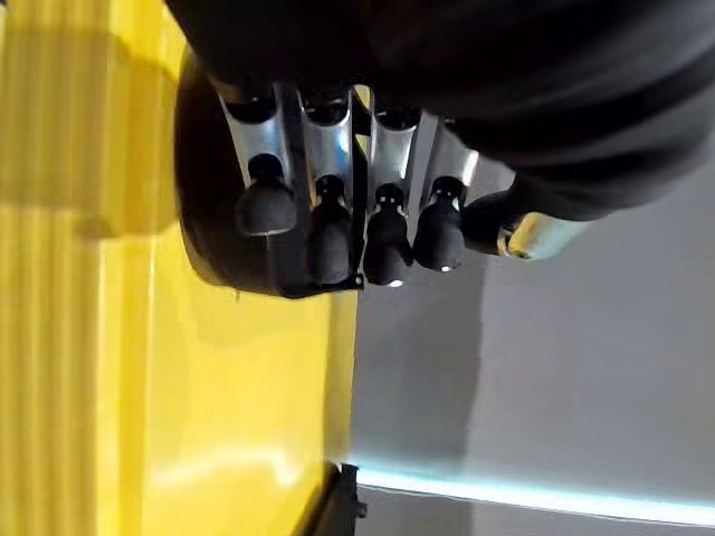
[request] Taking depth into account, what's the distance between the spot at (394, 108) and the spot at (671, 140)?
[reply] Approx. 6.6 cm.
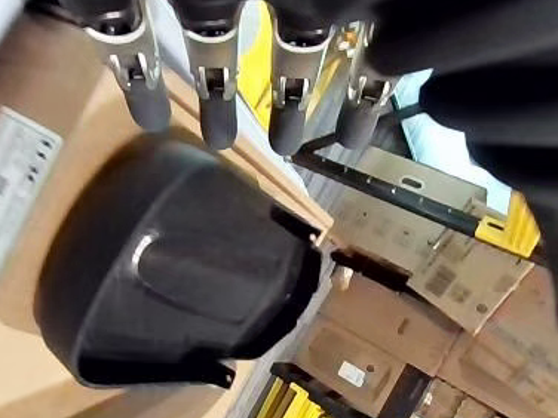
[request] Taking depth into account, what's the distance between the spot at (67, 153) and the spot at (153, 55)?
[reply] Approx. 11.8 cm.
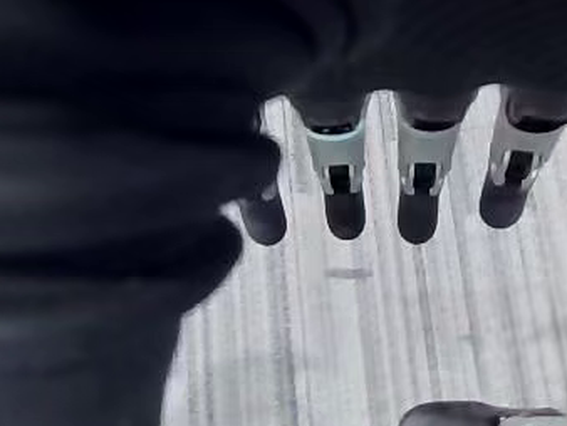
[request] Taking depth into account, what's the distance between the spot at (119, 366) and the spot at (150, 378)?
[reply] Approx. 0.7 cm.
